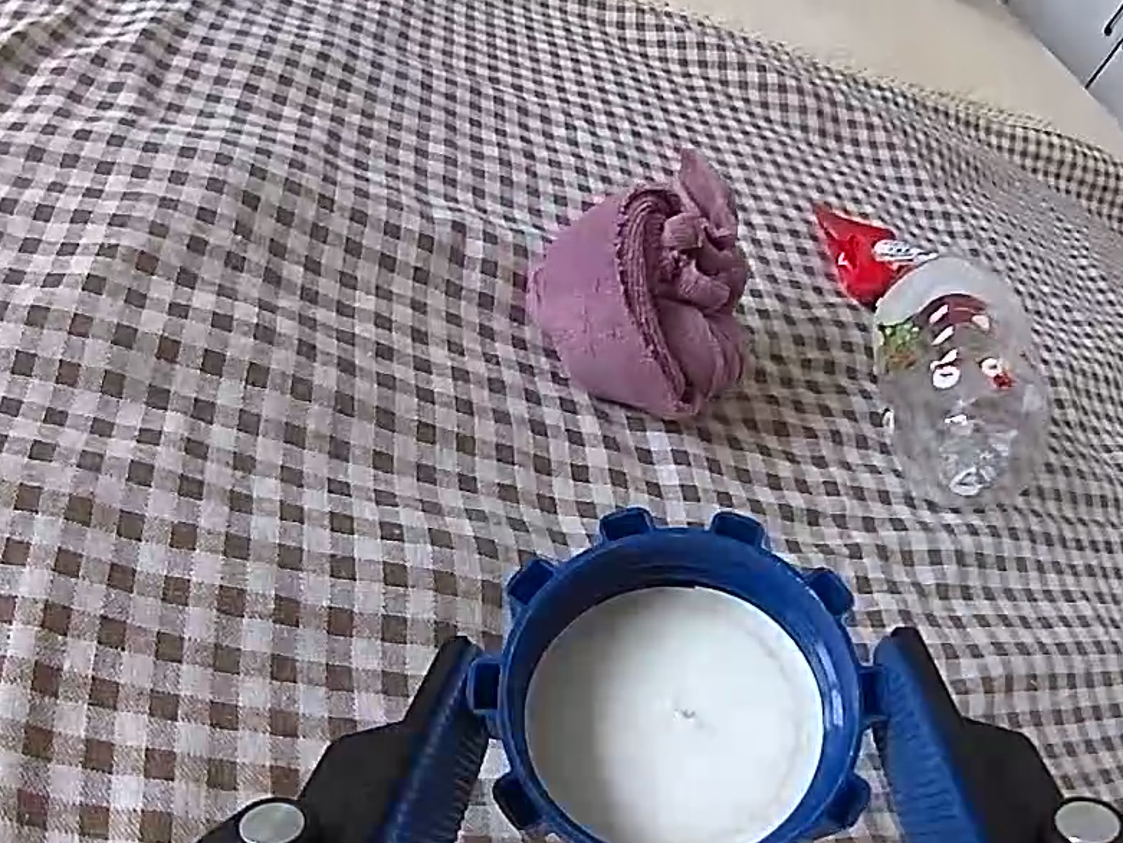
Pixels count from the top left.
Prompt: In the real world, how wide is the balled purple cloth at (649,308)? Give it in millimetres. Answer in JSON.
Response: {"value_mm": 69}

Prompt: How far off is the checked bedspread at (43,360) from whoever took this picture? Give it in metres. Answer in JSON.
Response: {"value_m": 0.176}

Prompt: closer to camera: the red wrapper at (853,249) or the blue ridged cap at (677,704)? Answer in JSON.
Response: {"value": "blue ridged cap"}

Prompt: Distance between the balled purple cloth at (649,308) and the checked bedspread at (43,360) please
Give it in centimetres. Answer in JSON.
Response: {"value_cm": 17.1}

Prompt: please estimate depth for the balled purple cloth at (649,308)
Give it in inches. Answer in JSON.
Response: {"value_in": 10.4}

